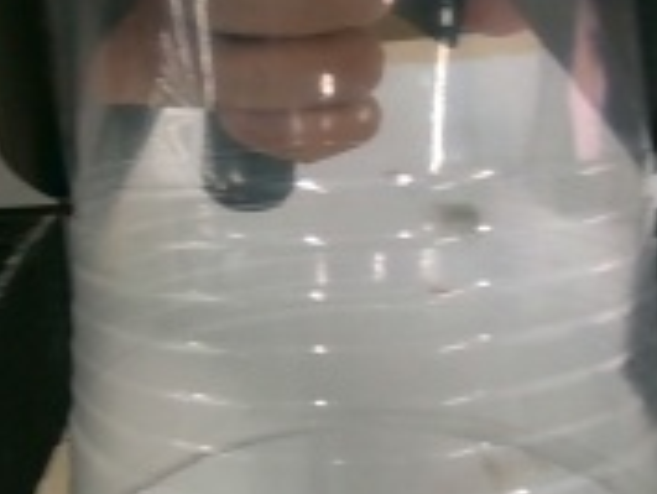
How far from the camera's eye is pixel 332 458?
7.5 cm

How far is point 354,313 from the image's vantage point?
7.5cm

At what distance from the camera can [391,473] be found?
0.247 ft

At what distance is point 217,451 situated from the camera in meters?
0.076

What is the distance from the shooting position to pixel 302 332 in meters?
0.075

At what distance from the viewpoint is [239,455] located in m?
0.076

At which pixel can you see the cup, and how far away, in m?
[365, 321], 0.075 m

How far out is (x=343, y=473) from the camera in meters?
0.075

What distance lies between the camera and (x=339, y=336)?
0.244 ft
